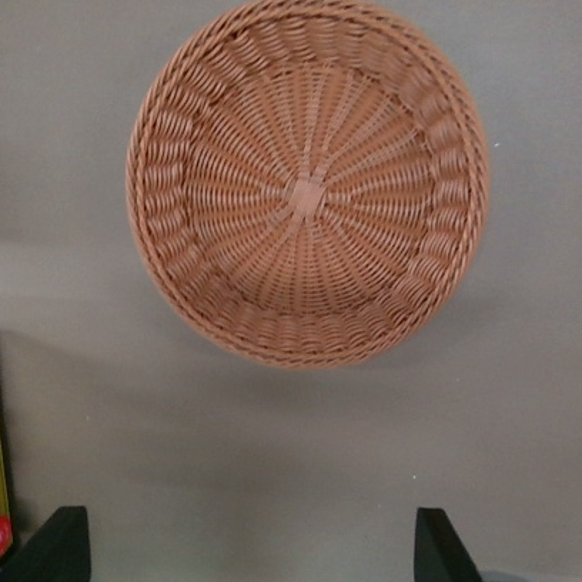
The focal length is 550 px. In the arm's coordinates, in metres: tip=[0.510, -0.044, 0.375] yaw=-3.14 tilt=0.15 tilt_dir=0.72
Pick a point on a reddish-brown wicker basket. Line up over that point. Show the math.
Reddish-brown wicker basket: at (308, 163)
Going straight down, the gripper lands at: (326, 292)
Error right in the image ≈ -0.016 m
Error up in the image ≈ 0.114 m
Image right, in the arm's axes = (cos(yaw), sin(yaw)) = (cos(-3.14), sin(-3.14)) = (-1.000, -0.002)
Image up, in the arm's axes = (-sin(yaw), cos(yaw)) = (0.002, -1.000)
Move = error right × image right + error up × image up = -0.016 × (-1.000, -0.002) + 0.114 × (0.002, -1.000) = (0.016, -0.114) m
Target = tip + move = (0.510, -0.044) + (0.016, -0.114) = (0.526, -0.158) m
Distance to move = √(0.016² + (-0.114)²) = 0.115 m
Lined up before moving (within 0.02 m)? 0.115 ≥ 0.02, so no
